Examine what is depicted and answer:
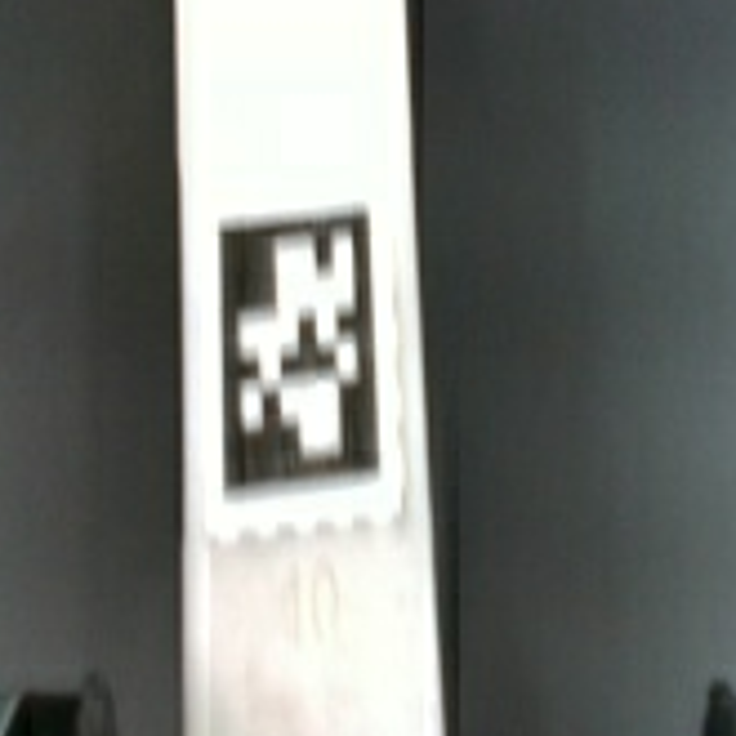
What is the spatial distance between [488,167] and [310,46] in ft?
0.134

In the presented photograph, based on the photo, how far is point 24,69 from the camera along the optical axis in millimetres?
126

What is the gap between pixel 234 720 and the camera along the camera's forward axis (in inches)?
3.41

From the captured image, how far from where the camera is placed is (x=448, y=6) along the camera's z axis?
12.7 centimetres

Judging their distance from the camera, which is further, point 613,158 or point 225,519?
point 613,158

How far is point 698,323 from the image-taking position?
0.394ft

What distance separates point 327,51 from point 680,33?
69mm

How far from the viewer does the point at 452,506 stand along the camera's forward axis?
0.117 meters

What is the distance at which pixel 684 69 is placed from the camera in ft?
0.412

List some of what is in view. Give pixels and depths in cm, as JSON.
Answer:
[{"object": "white table leg", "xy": [310, 372], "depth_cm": 9.0}]

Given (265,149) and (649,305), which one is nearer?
(265,149)

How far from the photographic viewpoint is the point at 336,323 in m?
0.091

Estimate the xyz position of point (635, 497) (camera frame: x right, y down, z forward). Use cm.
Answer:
(4.4, 1.2, 11.7)

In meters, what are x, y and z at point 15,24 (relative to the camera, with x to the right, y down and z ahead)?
(-0.063, -0.035, 0.127)

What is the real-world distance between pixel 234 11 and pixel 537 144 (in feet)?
0.183

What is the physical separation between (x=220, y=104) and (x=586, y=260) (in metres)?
0.064

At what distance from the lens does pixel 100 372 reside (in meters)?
0.119
